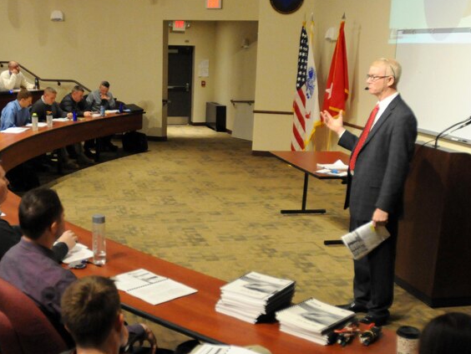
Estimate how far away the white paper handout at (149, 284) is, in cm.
285.0
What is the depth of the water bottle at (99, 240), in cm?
314.6
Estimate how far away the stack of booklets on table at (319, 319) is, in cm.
246.5
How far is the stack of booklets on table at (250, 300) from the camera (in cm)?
260.7
